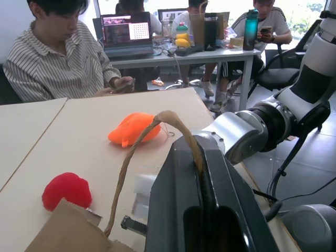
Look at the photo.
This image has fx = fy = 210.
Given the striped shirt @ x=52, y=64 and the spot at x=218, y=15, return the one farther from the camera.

Probably the spot at x=218, y=15.

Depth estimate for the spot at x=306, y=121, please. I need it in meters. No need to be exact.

Close to 0.30m.

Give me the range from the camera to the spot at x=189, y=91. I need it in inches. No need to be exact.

Looks like 28in.

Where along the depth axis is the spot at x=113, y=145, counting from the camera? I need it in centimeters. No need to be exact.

45cm.

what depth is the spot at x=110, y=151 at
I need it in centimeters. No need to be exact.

Looks like 43cm.

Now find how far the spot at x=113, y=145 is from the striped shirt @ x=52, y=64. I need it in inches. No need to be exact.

About 26in apart.

